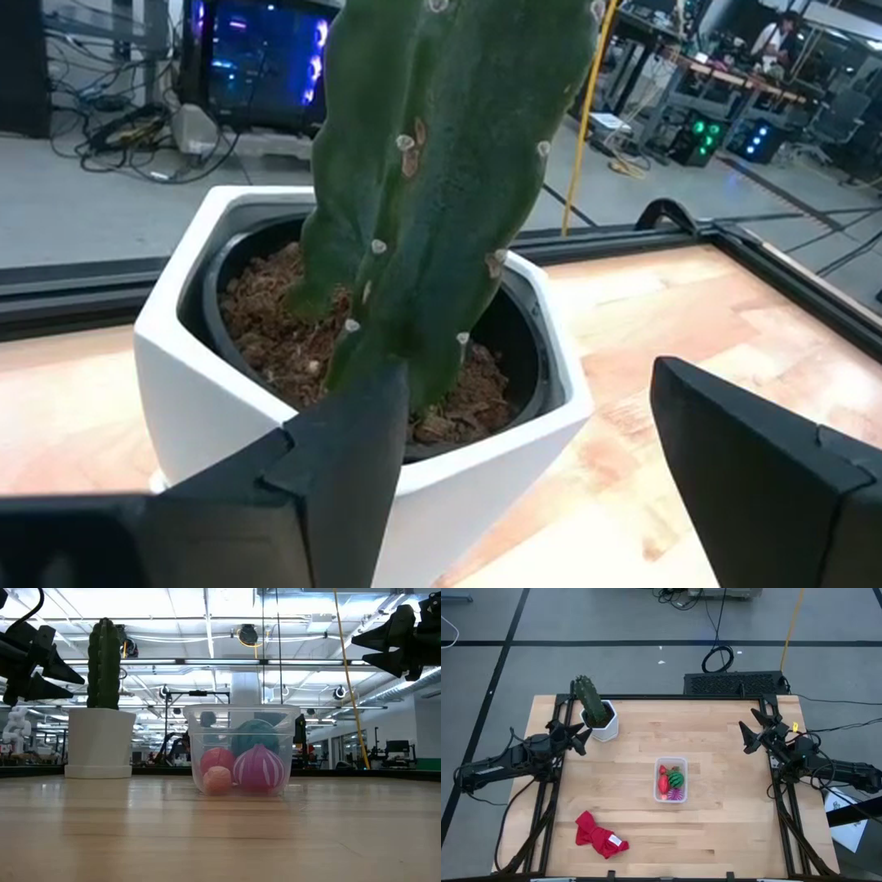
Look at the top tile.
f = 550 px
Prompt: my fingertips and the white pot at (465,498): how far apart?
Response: 0.061 m

